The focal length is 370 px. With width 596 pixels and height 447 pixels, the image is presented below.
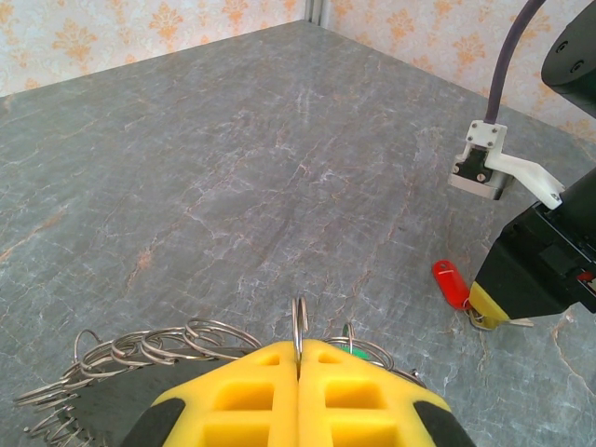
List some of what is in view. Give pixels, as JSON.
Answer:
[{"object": "keyring", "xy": [158, 345]}, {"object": "green key", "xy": [358, 352]}]

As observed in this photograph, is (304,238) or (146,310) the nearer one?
(146,310)

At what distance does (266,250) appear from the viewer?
12.81 inches

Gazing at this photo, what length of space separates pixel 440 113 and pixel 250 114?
275mm

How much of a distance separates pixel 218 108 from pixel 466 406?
423mm

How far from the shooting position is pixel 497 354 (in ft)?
0.906

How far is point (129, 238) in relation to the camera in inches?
12.62

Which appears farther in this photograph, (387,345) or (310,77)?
(310,77)

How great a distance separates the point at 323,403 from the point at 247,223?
0.289 meters

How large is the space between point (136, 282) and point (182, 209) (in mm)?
87

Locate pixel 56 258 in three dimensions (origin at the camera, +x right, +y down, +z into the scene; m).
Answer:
(-0.196, 0.028, 0.300)

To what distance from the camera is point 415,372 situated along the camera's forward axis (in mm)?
259

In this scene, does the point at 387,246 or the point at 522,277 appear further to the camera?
the point at 387,246

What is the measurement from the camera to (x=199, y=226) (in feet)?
1.108

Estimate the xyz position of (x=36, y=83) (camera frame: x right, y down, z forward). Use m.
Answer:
(-0.345, -0.189, 0.487)

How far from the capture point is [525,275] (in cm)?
23.6

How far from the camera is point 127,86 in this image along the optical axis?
50.2 cm

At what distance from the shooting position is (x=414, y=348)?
274mm
